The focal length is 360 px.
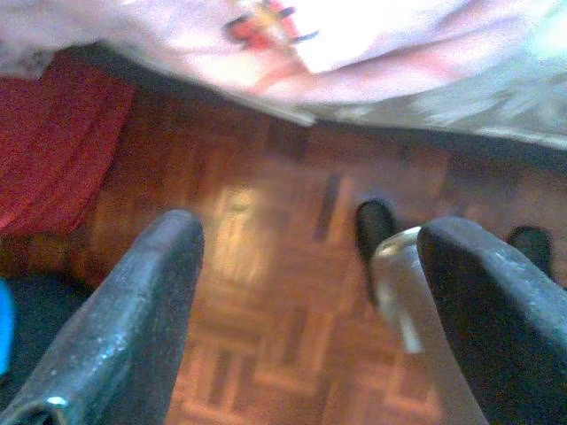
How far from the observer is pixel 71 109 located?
53.0cm

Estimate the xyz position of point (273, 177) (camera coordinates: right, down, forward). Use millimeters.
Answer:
(-21, -66, 686)

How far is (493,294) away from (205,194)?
0.671 m

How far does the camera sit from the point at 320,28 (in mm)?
215

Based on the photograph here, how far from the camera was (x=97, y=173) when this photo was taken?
649 mm

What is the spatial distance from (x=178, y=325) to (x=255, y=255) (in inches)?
24.67

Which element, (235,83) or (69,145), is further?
(69,145)

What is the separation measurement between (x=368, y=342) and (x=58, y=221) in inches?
23.60

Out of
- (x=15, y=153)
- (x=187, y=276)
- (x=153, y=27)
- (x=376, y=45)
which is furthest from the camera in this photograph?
(x=15, y=153)

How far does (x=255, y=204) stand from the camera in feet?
2.279

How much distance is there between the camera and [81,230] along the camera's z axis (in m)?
0.755

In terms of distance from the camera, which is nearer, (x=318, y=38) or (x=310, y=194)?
(x=318, y=38)

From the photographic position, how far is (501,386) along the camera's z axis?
0.218 feet

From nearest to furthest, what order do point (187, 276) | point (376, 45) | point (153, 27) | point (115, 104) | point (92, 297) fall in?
point (92, 297), point (187, 276), point (376, 45), point (153, 27), point (115, 104)

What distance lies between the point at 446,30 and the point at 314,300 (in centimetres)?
56.0

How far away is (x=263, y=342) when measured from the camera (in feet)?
2.325

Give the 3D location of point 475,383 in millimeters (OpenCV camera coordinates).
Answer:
(40, 36, 75)

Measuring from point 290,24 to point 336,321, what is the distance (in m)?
0.572

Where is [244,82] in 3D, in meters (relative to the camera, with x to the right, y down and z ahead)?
(-0.030, -0.098, 0.271)

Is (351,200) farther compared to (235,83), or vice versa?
(351,200)

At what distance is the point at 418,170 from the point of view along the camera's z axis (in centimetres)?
64.4

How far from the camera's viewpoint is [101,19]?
268 mm

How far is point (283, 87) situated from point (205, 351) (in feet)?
2.031
